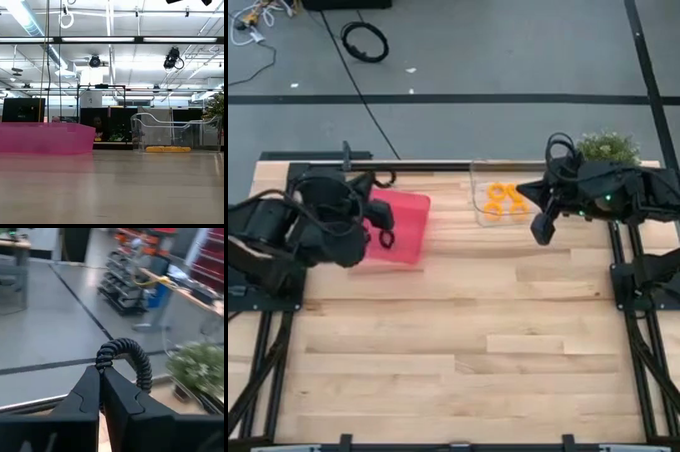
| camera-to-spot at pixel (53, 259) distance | 4.57 m |
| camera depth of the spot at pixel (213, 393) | 0.63 m |
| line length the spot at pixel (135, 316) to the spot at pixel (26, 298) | 1.72 m |
